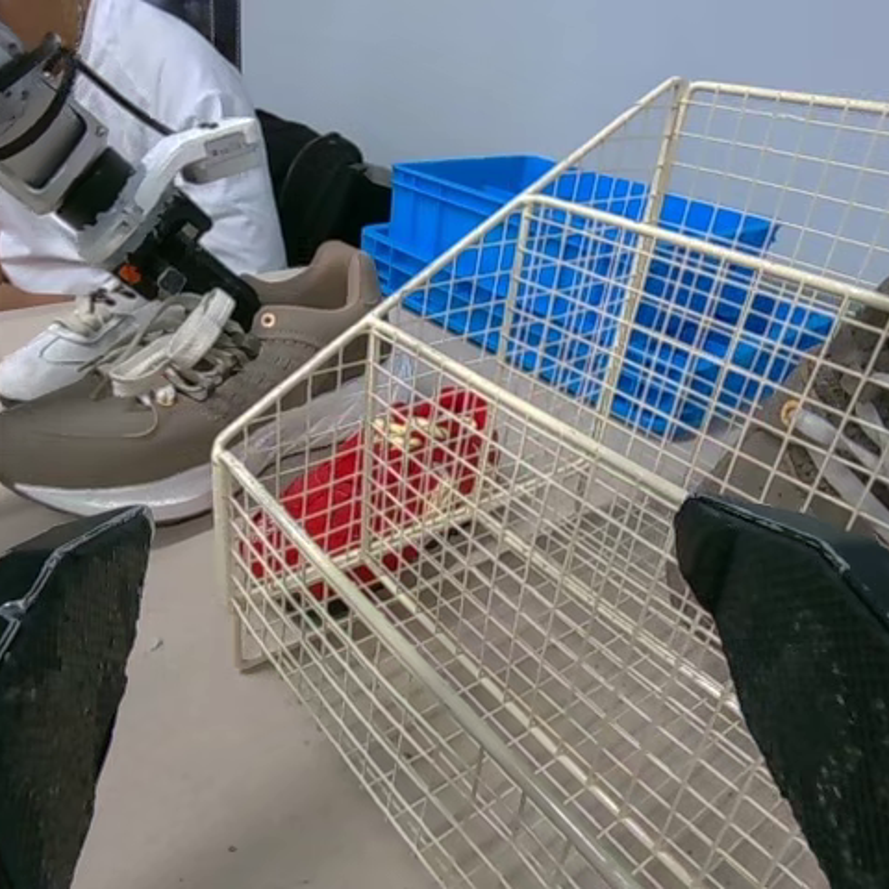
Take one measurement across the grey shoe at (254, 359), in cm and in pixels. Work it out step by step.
Physical span ≈ 21.5 cm
Edge pixels: (40, 501), (377, 279)
Span in the image = sqrt((377 - 40)^2 + (501 - 279)^2) = 404 px
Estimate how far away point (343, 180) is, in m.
0.929
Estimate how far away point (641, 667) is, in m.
0.306
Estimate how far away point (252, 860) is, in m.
0.232
